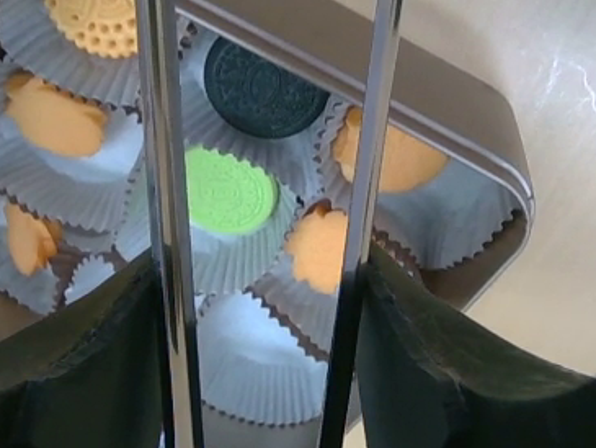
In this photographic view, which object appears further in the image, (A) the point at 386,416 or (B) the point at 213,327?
(B) the point at 213,327

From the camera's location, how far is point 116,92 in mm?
229

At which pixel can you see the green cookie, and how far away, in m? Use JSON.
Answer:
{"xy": [231, 188], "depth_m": 0.260}

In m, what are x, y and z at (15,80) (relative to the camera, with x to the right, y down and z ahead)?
(-0.106, -0.054, 0.236)

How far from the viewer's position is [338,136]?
0.23 metres

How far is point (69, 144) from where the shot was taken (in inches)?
9.98

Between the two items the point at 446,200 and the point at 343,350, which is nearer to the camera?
the point at 343,350

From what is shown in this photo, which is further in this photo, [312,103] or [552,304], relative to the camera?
[552,304]

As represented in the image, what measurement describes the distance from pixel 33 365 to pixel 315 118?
16.7 centimetres

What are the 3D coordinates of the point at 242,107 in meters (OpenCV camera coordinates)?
(-0.020, -0.043, 0.232)

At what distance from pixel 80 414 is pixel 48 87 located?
18.0 cm

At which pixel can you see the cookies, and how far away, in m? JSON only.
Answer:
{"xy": [90, 5], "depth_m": 0.219}

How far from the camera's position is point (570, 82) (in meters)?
0.22

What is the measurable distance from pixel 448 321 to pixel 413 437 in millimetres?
19

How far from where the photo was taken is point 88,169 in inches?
10.53

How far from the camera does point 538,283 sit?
272 mm

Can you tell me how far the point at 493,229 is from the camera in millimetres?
218

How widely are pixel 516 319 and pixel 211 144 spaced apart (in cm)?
15.5

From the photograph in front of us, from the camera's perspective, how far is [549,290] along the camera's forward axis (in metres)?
0.27
